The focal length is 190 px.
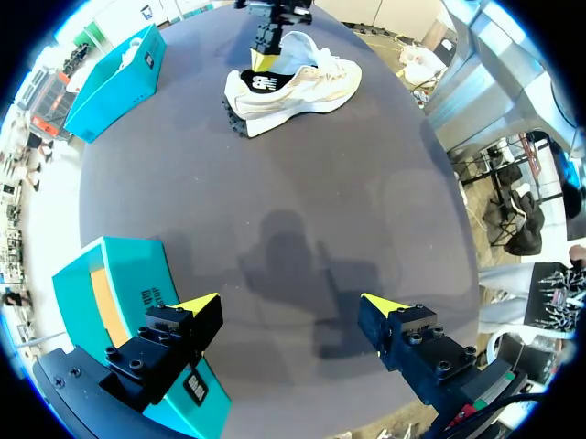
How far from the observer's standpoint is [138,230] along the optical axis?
295 mm

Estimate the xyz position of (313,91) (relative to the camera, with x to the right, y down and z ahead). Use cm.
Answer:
(3.7, -22.4, 26.9)

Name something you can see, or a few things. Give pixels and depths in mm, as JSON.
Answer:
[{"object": "sneaker", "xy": [293, 87], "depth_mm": 241}]

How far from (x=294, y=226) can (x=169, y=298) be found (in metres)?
0.244

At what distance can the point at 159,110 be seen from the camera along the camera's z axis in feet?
1.074

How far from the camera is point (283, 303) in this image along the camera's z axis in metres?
0.291

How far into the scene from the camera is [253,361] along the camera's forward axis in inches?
10.88

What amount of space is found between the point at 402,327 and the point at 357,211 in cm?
26.0

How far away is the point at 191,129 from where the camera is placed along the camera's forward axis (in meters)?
0.321

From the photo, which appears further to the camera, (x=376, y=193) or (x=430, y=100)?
(x=430, y=100)

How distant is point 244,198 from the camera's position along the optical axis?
308mm

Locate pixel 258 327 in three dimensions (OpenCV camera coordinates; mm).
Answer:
(-54, 172, 285)

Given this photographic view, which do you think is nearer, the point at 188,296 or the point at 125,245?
the point at 125,245

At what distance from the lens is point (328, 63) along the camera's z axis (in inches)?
9.60

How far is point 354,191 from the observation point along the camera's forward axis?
0.315 meters

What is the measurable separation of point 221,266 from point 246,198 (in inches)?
4.65

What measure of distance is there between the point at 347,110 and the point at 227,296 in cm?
41.6

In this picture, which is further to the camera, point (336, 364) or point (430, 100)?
point (430, 100)
